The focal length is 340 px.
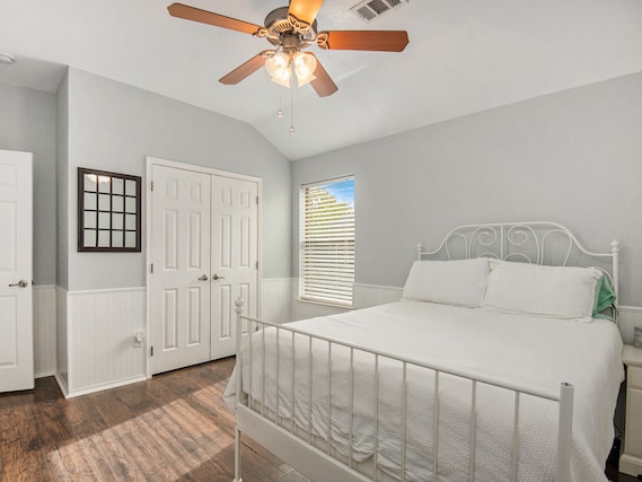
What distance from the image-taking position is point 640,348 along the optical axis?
7.09 feet

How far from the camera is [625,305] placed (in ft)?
7.71

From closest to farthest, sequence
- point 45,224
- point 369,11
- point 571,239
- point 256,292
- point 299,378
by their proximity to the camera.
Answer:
1. point 299,378
2. point 369,11
3. point 571,239
4. point 45,224
5. point 256,292

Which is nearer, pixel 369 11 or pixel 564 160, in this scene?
pixel 369 11

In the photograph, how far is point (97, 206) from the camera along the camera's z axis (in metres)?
2.95

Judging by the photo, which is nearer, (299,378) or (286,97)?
(299,378)

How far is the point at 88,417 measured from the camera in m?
2.45

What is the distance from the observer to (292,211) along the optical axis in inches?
183

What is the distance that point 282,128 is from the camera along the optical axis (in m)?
4.06

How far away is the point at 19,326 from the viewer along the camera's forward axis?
2858 mm

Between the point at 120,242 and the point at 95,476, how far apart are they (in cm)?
188

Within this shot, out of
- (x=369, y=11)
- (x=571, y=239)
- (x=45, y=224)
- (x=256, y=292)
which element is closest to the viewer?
(x=369, y=11)

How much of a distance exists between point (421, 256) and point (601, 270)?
1.32 m

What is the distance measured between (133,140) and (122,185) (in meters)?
0.45

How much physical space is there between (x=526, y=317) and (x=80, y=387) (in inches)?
136

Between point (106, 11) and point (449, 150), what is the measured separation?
9.30 ft

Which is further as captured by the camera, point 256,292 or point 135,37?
point 256,292

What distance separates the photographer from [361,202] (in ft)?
12.7

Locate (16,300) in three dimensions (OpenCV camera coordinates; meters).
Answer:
(-2.60, 0.51, 2.85)

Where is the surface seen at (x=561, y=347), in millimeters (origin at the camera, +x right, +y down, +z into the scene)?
(1116, 494, 1640)

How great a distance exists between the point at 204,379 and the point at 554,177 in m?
3.41

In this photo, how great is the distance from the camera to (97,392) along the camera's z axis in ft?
9.40

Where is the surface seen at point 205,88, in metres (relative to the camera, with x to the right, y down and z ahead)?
(-1.10, -1.45, 3.25)
